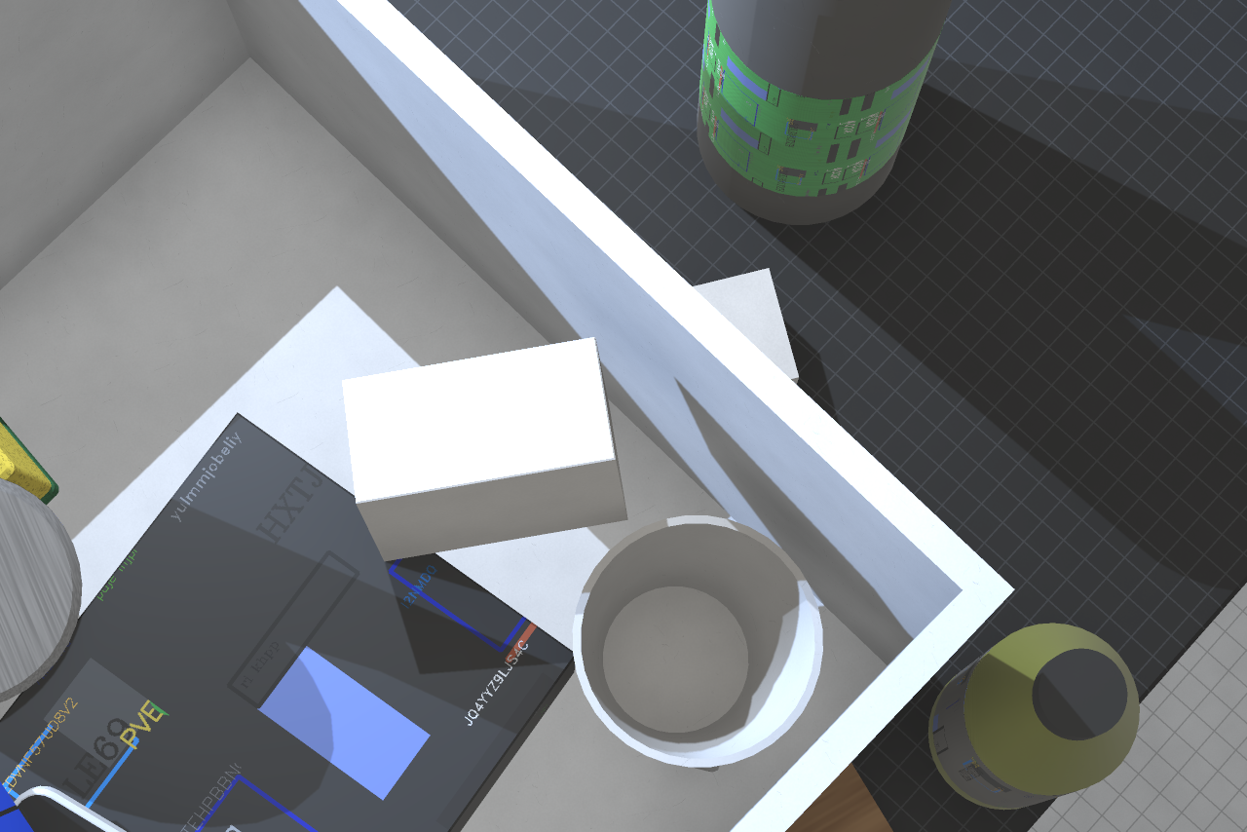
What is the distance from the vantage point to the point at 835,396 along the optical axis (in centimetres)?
99.1

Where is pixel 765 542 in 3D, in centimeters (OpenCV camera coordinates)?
(5.1, 4.6, 85.6)

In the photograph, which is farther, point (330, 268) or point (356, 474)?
point (330, 268)

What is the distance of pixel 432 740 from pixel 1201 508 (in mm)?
345

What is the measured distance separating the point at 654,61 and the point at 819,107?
174 mm

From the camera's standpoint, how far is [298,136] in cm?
101.2

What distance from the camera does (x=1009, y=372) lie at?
0.99m

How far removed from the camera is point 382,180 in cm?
100.2

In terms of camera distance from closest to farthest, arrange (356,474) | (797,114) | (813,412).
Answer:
(813,412) < (356,474) < (797,114)

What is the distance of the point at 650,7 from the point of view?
1028mm

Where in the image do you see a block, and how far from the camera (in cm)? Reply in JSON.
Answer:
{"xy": [484, 449], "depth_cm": 81.4}

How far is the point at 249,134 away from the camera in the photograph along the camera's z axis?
1.01 metres

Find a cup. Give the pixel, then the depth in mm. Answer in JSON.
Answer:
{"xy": [698, 641], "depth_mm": 928}

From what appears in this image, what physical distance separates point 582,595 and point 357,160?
25.8cm

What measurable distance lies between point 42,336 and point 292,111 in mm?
143

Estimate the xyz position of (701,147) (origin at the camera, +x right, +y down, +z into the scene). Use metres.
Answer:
(0.033, -0.114, 1.004)

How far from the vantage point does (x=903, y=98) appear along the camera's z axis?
2.913 feet

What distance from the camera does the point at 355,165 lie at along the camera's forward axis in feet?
3.31

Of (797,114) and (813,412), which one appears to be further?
(797,114)
